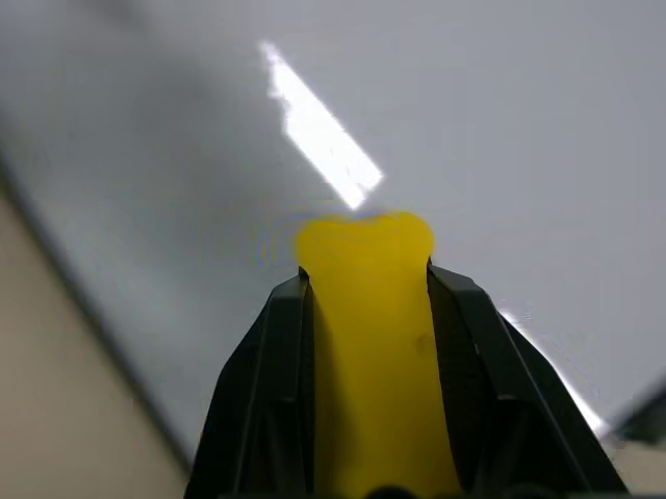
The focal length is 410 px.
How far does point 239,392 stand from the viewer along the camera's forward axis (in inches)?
2.48

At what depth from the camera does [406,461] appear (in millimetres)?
77

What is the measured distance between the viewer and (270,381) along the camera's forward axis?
0.211ft

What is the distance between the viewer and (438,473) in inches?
2.96

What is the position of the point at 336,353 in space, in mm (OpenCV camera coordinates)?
(2, 22, 88)

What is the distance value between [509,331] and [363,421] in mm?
34

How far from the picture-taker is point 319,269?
93 millimetres

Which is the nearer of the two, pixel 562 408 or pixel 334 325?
pixel 562 408

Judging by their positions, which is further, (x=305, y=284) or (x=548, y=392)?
(x=305, y=284)

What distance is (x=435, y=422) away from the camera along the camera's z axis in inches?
3.12

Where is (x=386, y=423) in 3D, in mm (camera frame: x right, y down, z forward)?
(12, 34, 80)

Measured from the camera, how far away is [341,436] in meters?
0.081

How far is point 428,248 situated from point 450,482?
0.048m

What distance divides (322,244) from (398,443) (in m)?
0.044

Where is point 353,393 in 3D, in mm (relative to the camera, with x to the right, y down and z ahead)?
(5, 30, 84)

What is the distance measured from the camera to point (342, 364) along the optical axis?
87 millimetres

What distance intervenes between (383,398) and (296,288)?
0.029 metres

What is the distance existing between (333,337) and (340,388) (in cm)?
1.1

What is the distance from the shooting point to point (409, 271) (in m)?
0.094
